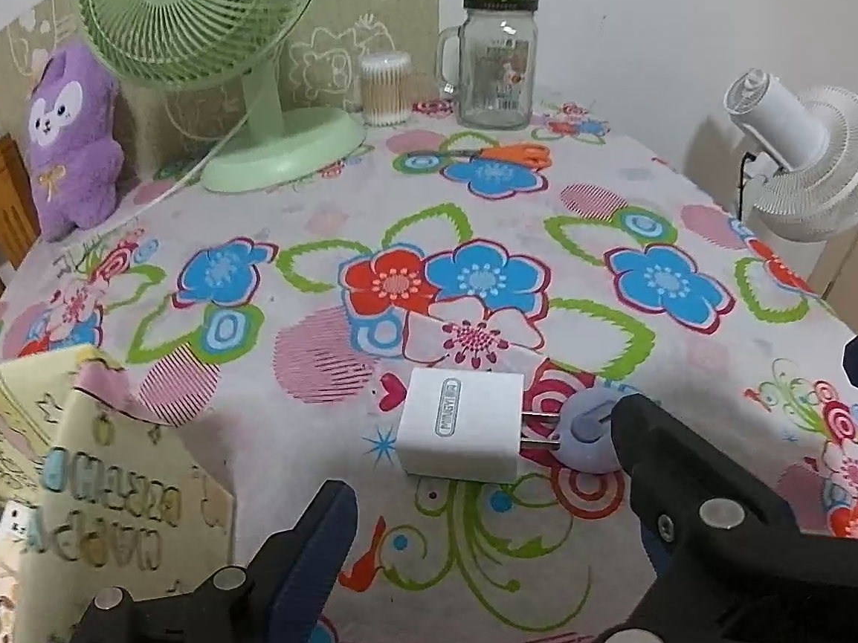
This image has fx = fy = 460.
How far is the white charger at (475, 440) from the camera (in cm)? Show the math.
True span ≈ 4.2 cm
Endpoints: (473, 480), (481, 372)
Apparent span = √((481 − 473)² + (480 − 372)²) = 108 px
Distance from the camera = focal length × true span ÷ apparent span = 460 × 4.2 ÷ 108 = 17.9 cm
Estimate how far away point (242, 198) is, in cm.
32.8
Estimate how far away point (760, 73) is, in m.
0.46
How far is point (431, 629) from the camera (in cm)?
13.8
